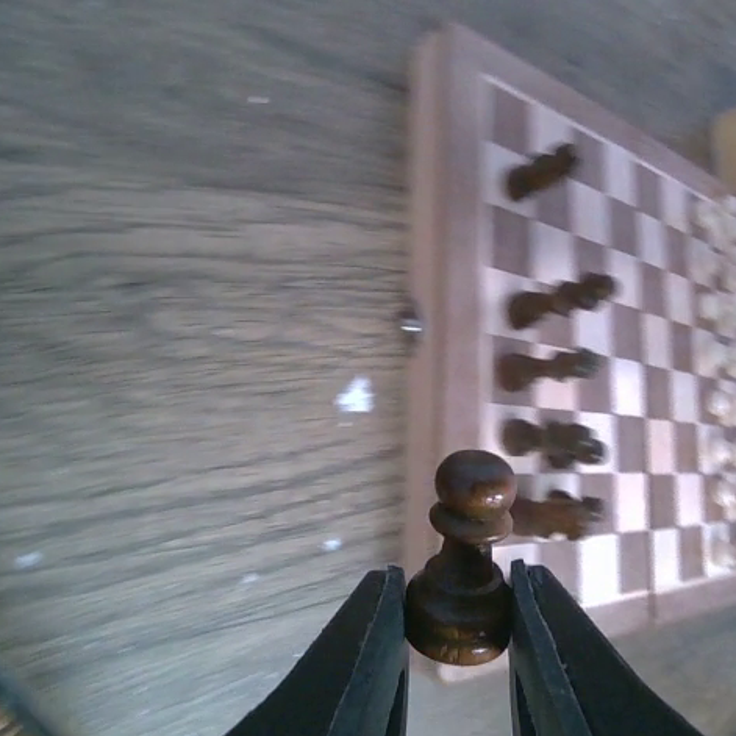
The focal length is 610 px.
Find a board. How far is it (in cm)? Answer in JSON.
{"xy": [485, 110], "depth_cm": 28.6}
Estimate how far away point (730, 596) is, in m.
0.382
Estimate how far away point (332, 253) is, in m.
0.254
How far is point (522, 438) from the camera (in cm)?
26.4
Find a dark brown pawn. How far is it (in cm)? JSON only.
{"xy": [460, 594], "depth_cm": 8.4}
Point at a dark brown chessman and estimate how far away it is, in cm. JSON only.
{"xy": [530, 178], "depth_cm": 27.7}
